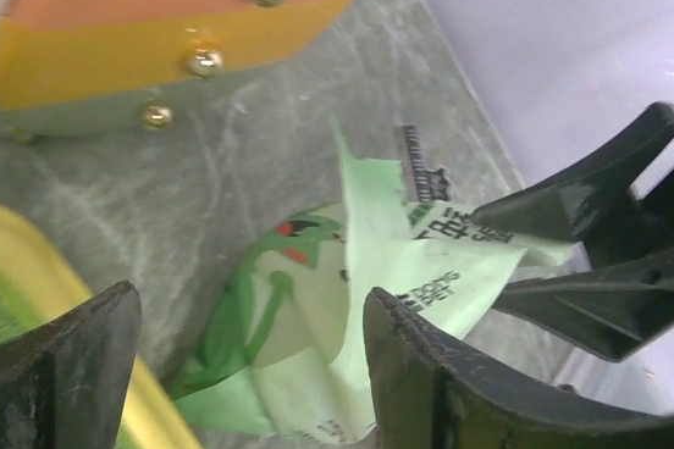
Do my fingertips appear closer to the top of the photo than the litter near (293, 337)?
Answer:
yes
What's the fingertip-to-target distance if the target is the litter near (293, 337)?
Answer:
around 0.18 metres
